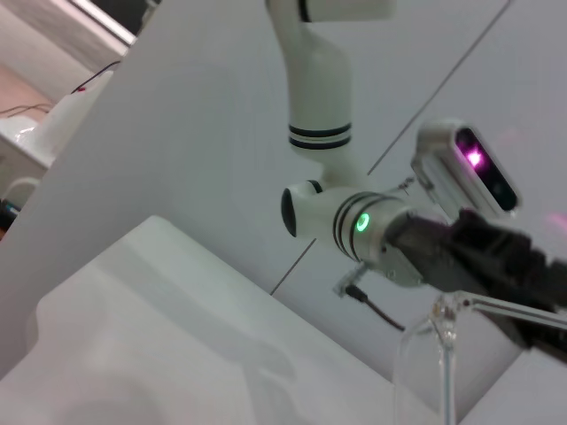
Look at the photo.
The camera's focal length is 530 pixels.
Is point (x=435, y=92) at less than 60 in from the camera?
Yes.
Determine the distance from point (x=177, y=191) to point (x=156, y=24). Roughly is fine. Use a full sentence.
A string stretched from point (x=177, y=191) to point (x=156, y=24) would measure 9 in.
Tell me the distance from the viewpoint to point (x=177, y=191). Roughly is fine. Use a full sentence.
The z-distance from the camera to point (x=177, y=191) is 31 in.
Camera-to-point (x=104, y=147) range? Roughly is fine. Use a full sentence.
Point (x=104, y=147) has a depth from the camera of 31 in.
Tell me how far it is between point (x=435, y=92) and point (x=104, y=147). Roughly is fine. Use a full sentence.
The distance of point (x=435, y=92) from point (x=104, y=147) is about 19 in.
